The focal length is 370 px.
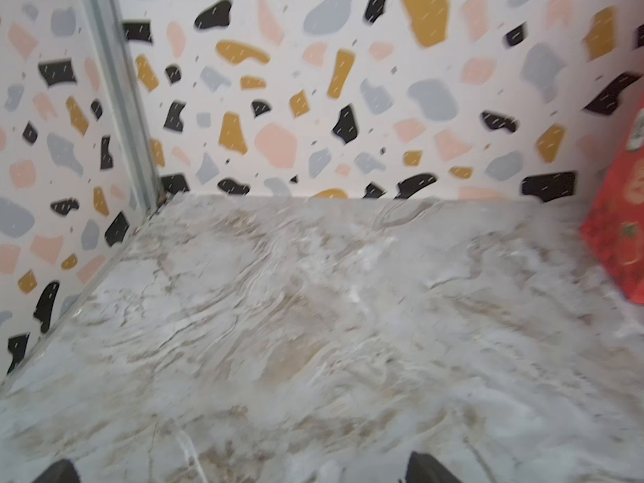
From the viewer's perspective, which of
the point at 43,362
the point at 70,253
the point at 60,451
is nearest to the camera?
the point at 60,451

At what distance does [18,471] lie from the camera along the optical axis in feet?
0.636

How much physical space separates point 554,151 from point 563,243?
5.18 inches

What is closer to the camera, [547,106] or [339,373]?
[339,373]

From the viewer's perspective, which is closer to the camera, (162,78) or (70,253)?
(70,253)

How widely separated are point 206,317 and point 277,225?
163 mm

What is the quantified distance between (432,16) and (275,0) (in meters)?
0.169

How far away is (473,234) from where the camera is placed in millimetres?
433

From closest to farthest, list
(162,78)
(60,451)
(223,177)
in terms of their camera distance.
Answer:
(60,451) < (162,78) < (223,177)

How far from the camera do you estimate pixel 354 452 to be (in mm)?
225

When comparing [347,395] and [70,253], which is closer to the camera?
[347,395]

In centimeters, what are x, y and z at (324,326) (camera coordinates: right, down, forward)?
(0.0, 6.8, 31.2)

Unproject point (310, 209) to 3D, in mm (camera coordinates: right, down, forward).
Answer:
(-19, -36, 481)

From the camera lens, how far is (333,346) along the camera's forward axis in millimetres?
294

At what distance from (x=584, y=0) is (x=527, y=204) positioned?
18.5cm

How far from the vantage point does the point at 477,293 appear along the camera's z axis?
1.162 ft

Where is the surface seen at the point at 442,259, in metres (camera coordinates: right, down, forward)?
(0.112, 0.018, 0.394)

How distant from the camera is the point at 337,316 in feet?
1.057

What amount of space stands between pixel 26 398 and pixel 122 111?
1.194 feet

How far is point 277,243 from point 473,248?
19.9 cm

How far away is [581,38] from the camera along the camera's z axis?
0.450 metres

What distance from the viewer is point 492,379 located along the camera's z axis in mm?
278

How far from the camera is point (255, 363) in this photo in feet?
0.905
